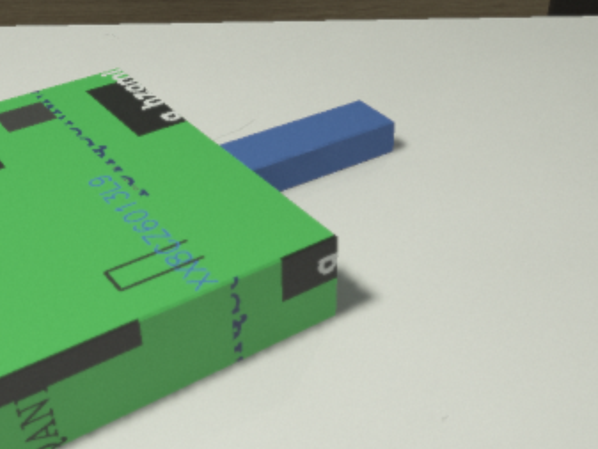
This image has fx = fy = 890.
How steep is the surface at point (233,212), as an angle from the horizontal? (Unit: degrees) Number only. 0
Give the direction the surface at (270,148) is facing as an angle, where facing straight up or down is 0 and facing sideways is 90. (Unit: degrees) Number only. 0
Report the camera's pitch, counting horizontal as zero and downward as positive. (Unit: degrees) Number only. 35
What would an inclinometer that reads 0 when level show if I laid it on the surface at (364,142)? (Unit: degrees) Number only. 89
